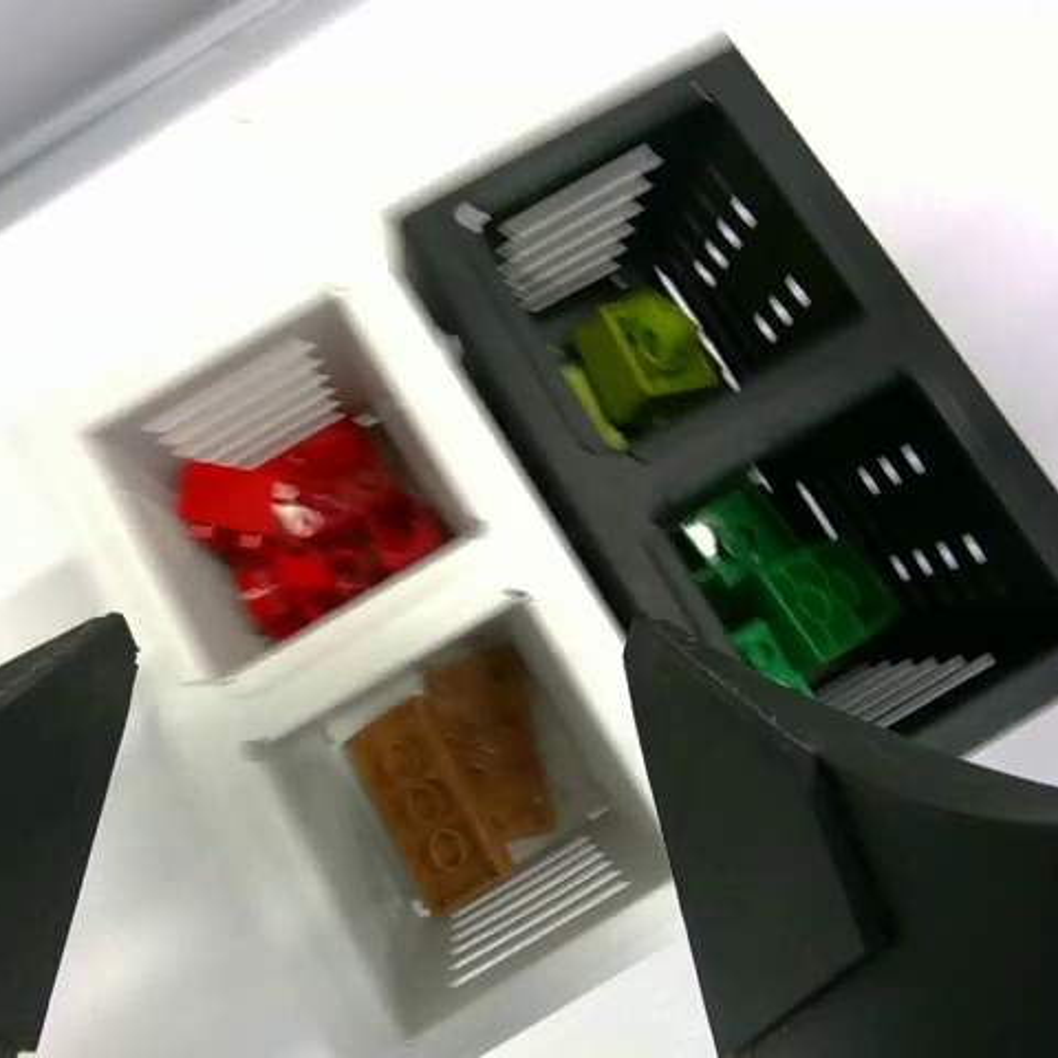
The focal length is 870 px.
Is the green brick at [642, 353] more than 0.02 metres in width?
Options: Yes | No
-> Yes
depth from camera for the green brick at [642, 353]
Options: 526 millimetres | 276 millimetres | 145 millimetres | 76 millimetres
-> 276 millimetres
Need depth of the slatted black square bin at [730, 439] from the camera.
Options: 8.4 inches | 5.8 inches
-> 8.4 inches
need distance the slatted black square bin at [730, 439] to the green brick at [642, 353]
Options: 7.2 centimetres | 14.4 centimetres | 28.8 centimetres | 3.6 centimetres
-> 7.2 centimetres
